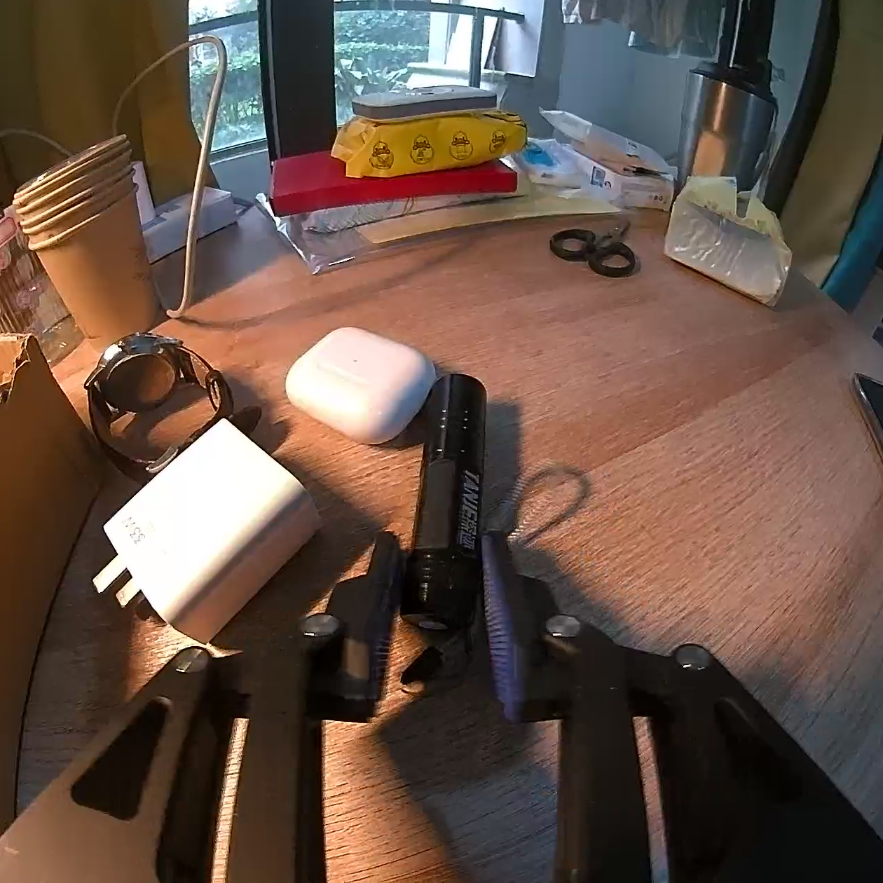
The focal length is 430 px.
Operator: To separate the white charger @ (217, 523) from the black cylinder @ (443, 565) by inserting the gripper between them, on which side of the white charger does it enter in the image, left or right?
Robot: Right
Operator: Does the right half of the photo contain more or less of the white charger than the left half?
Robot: Less
